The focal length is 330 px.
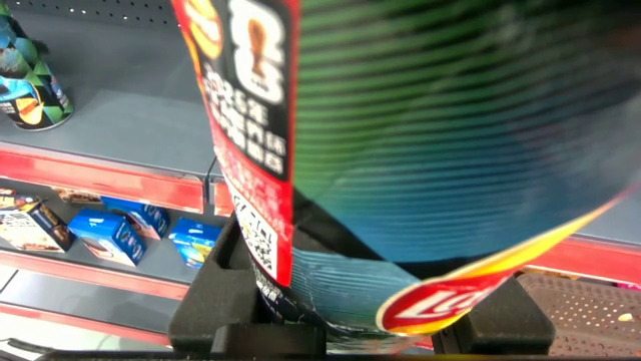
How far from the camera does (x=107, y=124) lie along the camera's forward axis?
41.6cm

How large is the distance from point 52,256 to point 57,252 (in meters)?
0.012

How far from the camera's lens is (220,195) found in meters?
0.364

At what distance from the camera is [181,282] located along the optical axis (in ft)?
2.194

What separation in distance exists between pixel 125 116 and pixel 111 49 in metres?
0.163

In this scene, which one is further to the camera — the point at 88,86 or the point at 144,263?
the point at 144,263

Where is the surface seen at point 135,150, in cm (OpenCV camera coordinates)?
(-21.9, -3.5, 39.0)

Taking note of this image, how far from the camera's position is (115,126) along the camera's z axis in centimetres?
41.3

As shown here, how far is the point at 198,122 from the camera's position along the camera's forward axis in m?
0.415

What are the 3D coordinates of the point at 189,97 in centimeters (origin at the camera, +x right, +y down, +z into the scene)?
(-17.5, -11.1, 44.1)

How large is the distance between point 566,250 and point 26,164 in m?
0.626

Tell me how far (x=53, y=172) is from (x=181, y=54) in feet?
0.768

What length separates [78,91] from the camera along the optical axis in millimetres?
455

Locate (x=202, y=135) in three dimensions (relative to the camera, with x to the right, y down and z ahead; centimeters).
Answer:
(-14.4, -5.5, 40.4)

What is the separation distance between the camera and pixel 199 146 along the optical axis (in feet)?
1.290

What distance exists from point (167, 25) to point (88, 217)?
395 millimetres

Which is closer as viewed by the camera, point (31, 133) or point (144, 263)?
point (31, 133)

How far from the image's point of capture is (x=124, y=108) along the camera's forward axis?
43.2 centimetres

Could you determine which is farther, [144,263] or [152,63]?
[144,263]

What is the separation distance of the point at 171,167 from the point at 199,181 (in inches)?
1.69

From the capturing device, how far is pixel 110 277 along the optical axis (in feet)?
2.268
